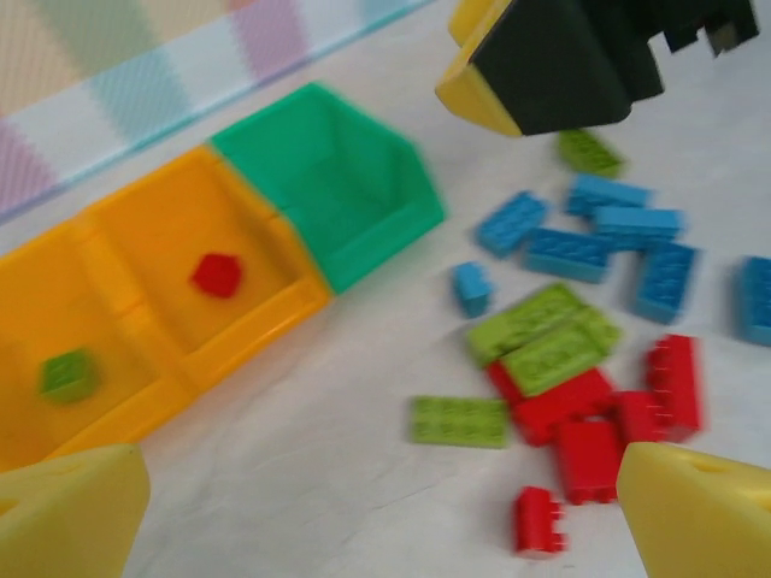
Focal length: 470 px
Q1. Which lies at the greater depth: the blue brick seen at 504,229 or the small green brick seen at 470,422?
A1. The blue brick

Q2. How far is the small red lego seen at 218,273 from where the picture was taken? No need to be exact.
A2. ~16 inches

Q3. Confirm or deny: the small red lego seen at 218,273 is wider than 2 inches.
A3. No

